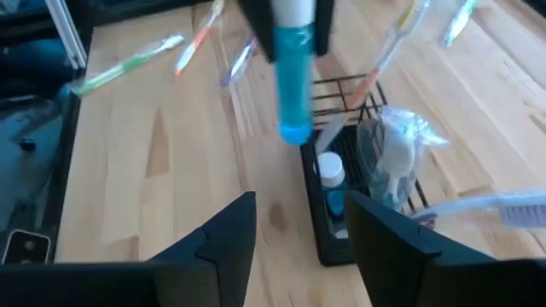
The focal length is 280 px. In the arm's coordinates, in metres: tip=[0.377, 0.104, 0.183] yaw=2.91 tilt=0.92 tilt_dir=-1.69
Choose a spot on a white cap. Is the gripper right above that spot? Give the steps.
White cap: at (330, 163)
Where the gripper would land: (317, 273)
Offset right in the picture: about 0.017 m
Offset up in the picture: about 0.066 m
Picture right, in the arm's axes = (cos(yaw), sin(yaw)) = (cos(2.91), sin(2.91)) = (-0.973, 0.230)
Picture up, in the arm's axes = (-sin(yaw), cos(yaw)) = (-0.230, -0.973)
Move = offset right * picture right + offset up * picture up = 0.017 * (-0.973, 0.230) + 0.066 * (-0.230, -0.973) = (-0.032, -0.060) m
Target = tip + move = (0.377, 0.104) + (-0.032, -0.060) = (0.345, 0.044) m
Distance to move = sqrt((-0.032)^2 + (-0.060)^2) = 0.068 m
Lined up (within 0.02 m)? 0.068 >= 0.02, so no
